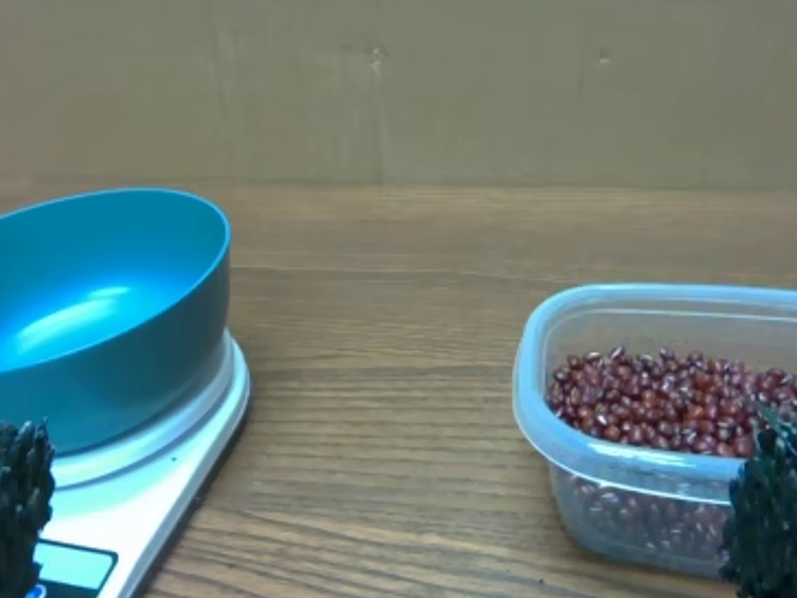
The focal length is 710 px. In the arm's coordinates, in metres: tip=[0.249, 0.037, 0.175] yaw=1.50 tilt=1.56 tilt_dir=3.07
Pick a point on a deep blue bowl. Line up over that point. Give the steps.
Deep blue bowl: at (49, 318)
Where the gripper would land: below the image
Error right in the image ~ -0.212 m
Error up in the image ~ 0.265 m
Image right, in the arm's axes = (cos(yaw), sin(yaw)) = (cos(1.50), sin(1.50)) = (0.071, 0.997)
Image up, in the arm's axes = (-sin(yaw), cos(yaw)) = (-0.997, 0.071)
Move = error right * image right + error up * image up = -0.212 * (0.071, 0.997) + 0.265 * (-0.997, 0.071) = (-0.279, -0.193) m
Target = tip + move = (0.249, 0.037) + (-0.279, -0.193) = (-0.030, -0.156) m
Length of the move = sqrt((-0.279)**2 + (-0.193)**2) = 0.339 m
Already lined up (within 0.02 m)? 0.339 >= 0.02, so no
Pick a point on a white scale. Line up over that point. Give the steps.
White scale: at (132, 480)
Where the gripper would land: below the image
Error right in the image ~ -0.133 m
Error up in the image ~ 0.161 m
Image right, in the arm's axes = (cos(yaw), sin(yaw)) = (cos(1.50), sin(1.50)) = (0.071, 0.997)
Image up, in the arm's axes = (-sin(yaw), cos(yaw)) = (-0.997, 0.071)
Move = error right * image right + error up * image up = -0.133 * (0.071, 0.997) + 0.161 * (-0.997, 0.071) = (-0.170, -0.121) m
Target = tip + move = (0.249, 0.037) + (-0.170, -0.121) = (0.079, -0.084) m
Length of the move = sqrt((-0.170)**2 + (-0.121)**2) = 0.209 m
Already lined up (within 0.02 m)? 0.209 >= 0.02, so no
